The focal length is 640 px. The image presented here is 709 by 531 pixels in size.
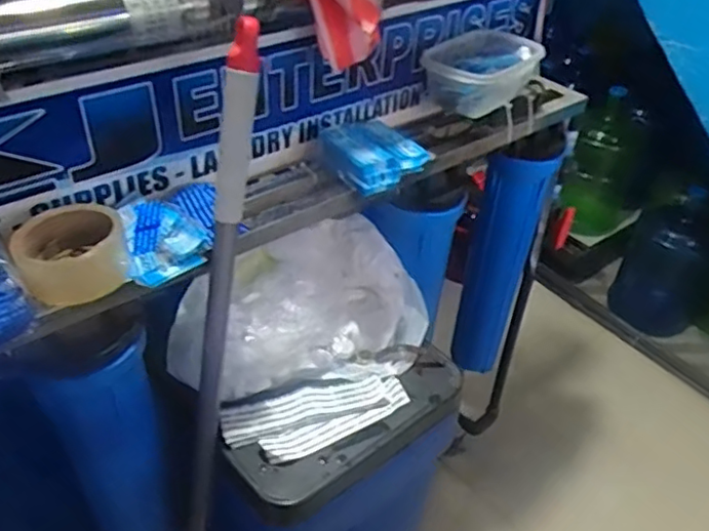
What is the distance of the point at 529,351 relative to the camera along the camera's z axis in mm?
1959

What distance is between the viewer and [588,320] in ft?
6.30

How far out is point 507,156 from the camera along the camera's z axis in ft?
3.16

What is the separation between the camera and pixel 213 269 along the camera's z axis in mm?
657

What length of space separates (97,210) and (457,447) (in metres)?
1.23

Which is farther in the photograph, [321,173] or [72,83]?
[321,173]

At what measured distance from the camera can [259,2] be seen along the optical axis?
0.68 meters

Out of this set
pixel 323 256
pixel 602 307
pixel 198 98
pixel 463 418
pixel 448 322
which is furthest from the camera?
pixel 602 307

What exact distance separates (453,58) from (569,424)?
1.27 metres

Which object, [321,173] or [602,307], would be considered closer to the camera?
[321,173]

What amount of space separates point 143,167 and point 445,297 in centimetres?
72.1

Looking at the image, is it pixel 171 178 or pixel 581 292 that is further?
pixel 581 292

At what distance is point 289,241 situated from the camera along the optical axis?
926mm

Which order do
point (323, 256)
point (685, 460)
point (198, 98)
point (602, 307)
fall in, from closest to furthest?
point (198, 98)
point (323, 256)
point (685, 460)
point (602, 307)

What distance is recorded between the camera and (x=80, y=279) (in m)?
0.58

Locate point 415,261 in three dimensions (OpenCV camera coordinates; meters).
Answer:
(0.087, -0.005, 0.911)

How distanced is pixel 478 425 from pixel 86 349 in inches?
43.30

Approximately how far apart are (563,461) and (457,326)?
0.72 m

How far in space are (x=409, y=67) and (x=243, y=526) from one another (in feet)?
2.03

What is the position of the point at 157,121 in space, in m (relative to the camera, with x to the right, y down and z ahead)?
(-0.208, -0.152, 0.679)

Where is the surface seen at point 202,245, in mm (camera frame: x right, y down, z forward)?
(-151, -20, 640)

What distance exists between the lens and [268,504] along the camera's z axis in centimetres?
71.9

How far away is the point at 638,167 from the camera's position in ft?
6.89
